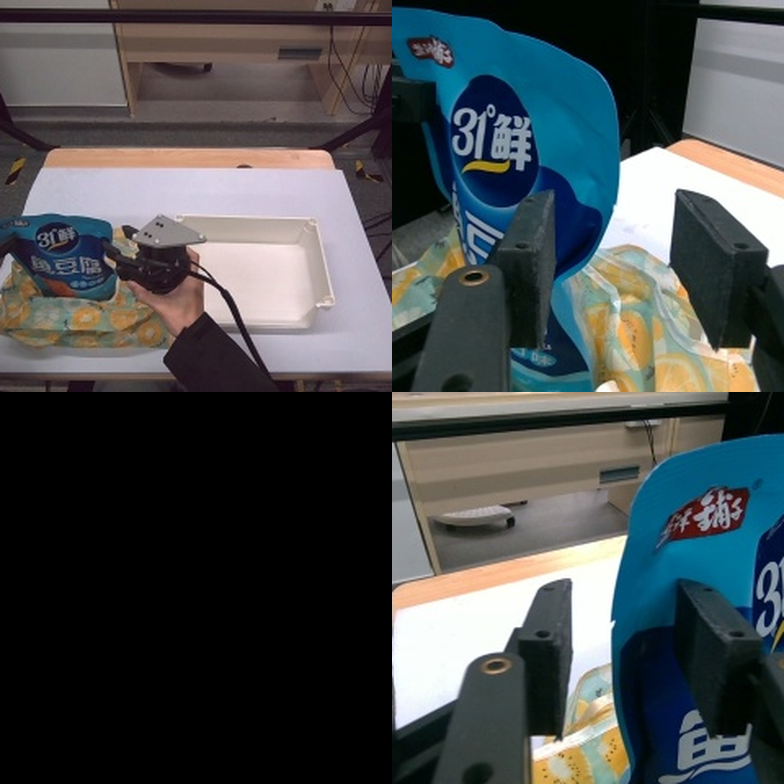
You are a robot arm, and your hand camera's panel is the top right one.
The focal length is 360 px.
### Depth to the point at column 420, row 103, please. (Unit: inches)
8.1 inches.

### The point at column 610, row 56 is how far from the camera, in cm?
141.5 centimetres.

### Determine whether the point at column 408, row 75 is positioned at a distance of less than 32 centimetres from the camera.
Yes.

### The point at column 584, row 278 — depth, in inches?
10.7 inches.

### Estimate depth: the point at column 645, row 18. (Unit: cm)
130.6 centimetres.

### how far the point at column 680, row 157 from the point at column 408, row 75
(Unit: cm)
41.8 centimetres.

